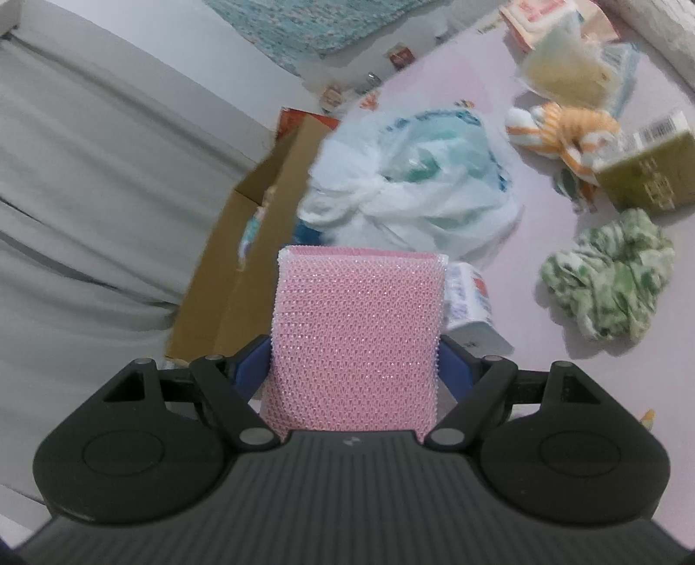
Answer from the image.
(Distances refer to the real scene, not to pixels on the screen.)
Q: distance between the spot at [434, 355] and the spot at [471, 66]?
about 50.2 cm
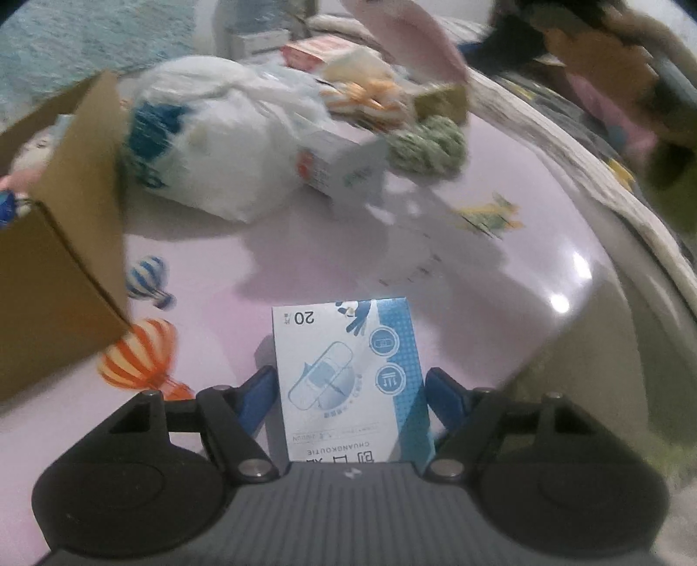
Q: distance between the spot at [210, 61] and the spot at [377, 323]?
about 28.5 cm
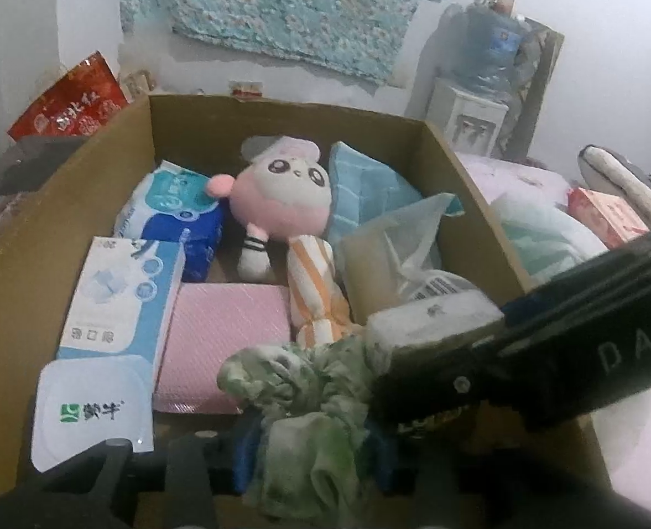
Q: distance between the spot at [186, 499] and the spot at [323, 328]?
about 18.9 cm
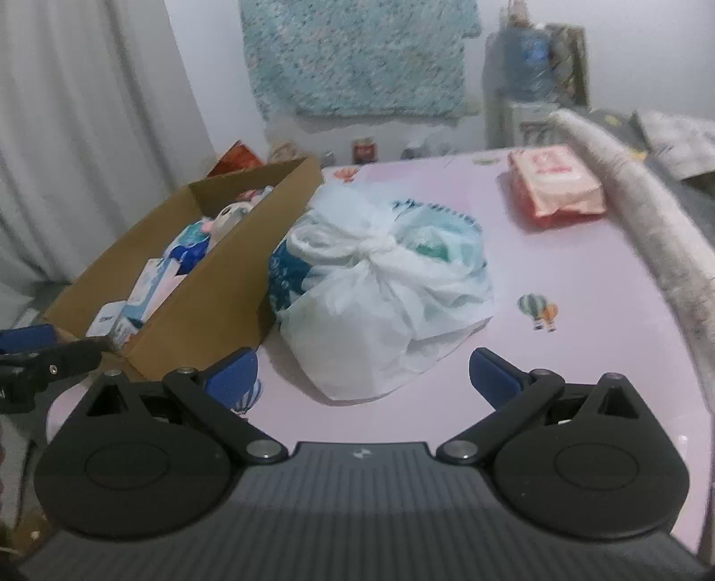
Q: distance between the spot at [509, 284] and the spot at [216, 317]?
about 27.9 cm
